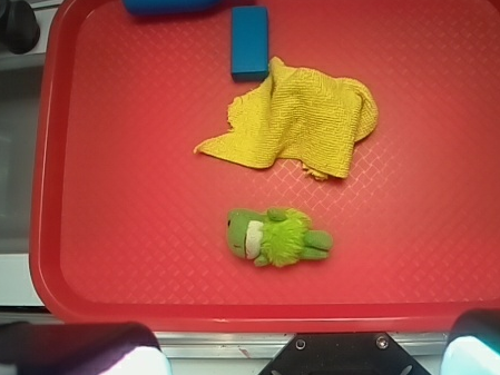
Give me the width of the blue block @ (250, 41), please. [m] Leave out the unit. 0.031
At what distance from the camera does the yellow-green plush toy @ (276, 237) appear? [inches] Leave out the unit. 11.1
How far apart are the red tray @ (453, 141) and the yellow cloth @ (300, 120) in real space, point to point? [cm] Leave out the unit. 13.0
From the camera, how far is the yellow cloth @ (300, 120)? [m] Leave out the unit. 0.289
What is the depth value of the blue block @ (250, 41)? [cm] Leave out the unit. 30.6
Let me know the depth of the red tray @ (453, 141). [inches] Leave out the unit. 11.9
